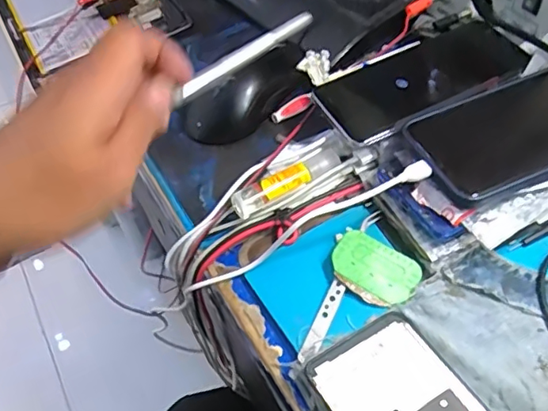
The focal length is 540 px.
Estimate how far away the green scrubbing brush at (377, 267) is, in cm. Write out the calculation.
Edges: (333, 248), (413, 292)
Actual span parallel to the image plane ≈ 6.0 cm
Apparent span = sqrt((413 - 333)^2 + (292 - 248)^2) = 91 px
Distance = focal length * actual span / apparent span = 540 * 6.0 / 91 = 35.6 cm
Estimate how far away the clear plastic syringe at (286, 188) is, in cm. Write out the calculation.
Edges: (234, 208), (340, 158)
Actual span parallel to the image plane ≈ 8.6 cm
Apparent span = sqrt((340 - 234)^2 + (208 - 158)^2) = 117 px
Distance = focal length * actual span / apparent span = 540 * 8.6 / 117 = 39.7 cm
